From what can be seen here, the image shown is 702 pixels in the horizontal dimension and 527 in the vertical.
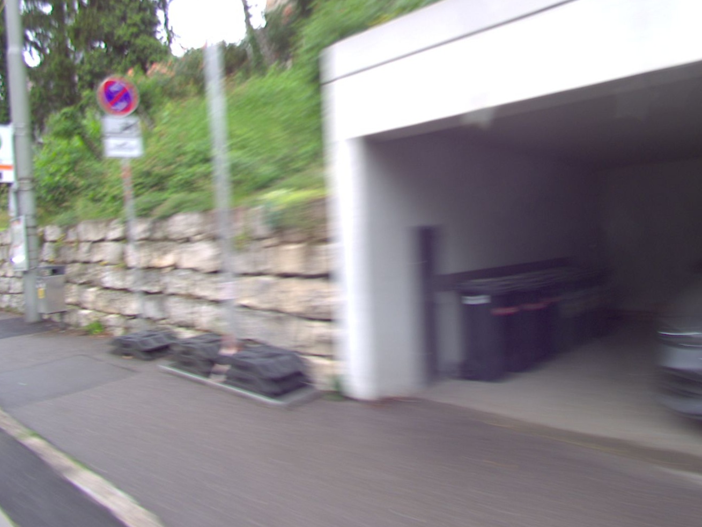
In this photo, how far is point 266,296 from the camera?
17.3 feet

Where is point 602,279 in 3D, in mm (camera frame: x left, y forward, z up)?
(-3162, 6535, -201)

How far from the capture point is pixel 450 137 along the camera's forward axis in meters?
5.09

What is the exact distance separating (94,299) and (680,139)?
840cm

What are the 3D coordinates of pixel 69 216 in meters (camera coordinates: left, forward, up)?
(5.16, 10.21, 0.87)

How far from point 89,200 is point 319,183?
722cm

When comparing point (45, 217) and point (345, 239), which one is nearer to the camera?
point (345, 239)

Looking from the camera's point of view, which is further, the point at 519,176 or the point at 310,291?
the point at 519,176

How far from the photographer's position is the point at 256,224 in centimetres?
553

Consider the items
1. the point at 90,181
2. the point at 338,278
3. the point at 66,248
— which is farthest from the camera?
the point at 90,181

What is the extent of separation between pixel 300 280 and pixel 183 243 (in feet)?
7.55

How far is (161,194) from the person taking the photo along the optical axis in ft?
26.3

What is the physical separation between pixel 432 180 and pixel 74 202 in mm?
9040

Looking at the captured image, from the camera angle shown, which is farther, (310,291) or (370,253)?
(310,291)

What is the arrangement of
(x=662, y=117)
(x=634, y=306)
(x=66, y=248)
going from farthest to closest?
(x=66, y=248) → (x=634, y=306) → (x=662, y=117)

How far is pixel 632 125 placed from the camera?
5.26m

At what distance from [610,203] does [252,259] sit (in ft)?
19.0

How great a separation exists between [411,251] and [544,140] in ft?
8.29

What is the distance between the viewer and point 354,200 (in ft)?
14.0

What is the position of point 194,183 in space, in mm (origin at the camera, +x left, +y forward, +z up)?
(2200, 7717, 1103)

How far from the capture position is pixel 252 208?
560 centimetres

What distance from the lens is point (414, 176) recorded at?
15.4 ft

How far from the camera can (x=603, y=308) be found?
21.6 feet
